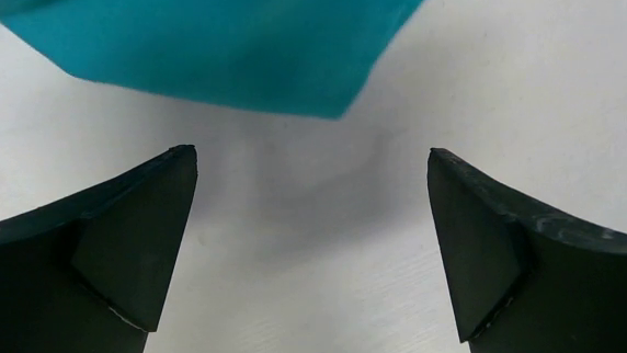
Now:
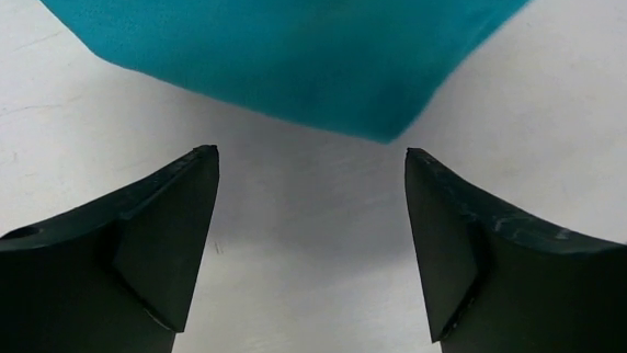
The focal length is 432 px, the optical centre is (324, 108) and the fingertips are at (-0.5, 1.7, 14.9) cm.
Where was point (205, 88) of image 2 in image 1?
[170, 91]
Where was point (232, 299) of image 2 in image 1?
[215, 284]
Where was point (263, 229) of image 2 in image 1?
[235, 210]
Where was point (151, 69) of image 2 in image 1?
[117, 78]
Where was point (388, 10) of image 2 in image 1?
[323, 3]
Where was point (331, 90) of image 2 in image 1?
[283, 78]
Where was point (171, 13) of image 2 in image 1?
[131, 28]
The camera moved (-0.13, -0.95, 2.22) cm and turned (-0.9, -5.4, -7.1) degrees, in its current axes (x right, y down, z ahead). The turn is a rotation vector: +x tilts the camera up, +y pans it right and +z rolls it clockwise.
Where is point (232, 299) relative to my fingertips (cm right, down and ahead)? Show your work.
Match in image 1: (215, 284)
Lens distortion: small
Without the rotation = (215, 284) rotated by (0.9, 5.4, 7.1) degrees = (238, 261)
Parallax in y = 261 - 299 = -38 px
Pixels from centre = 261 - 108 = 153 px
Depth = (focal length · move down - pixels from centre · move ahead) / parallax = (432 · (-0.95) - 153 · 2.22) / (-38) = (-410.4 - 339.66) / (-38) = -750.06 / (-38) = 19.7 cm
Right of the camera = (x - centre x) · depth / focal length = (232 - 324) · 19.7 / 432 = -4.2 cm
Down from the camera = (y - centre y) · depth / focal length = (299 - 108) · 19.7 / 432 = 8.7 cm
Offset = (right, down, depth) - fingertips = (-4.2, 8.7, 19.7) - (-0.5, 1.7, 14.9) = (-3.7, 7.0, 4.8) cm
Is that point where the fingertips would close? no
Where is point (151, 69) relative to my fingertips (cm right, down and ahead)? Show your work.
Match in image 1: (117, 78)
Lens distortion: small
Without the rotation = (117, 78) rotated by (0.9, 5.4, 7.1) degrees = (170, 51)
Parallax in x = 170 - 151 = 19 px
Pixels from centre = 170 - 324 = -154 px
Depth = (focal length · move right - pixels from centre · move ahead) / parallax = (432 · (-0.13) - (-154) · 2.22) / 19 = (-56.16 - (-341.88)) / 19 = 285.72 / 19 = 15.0 cm
Right of the camera = (x - centre x) · depth / focal length = (151 - 324) · 15.0 / 432 = -6.0 cm
Down from the camera = (y - centre y) · depth / focal length = (69 - 108) · 15.0 / 432 = -1.4 cm
Offset = (right, down, depth) - fingertips = (-6.0, -1.4, 15.0) - (-0.5, 1.7, 14.9) = (-5.5, -3.1, 0.1) cm
Is that point where the fingertips would close? no
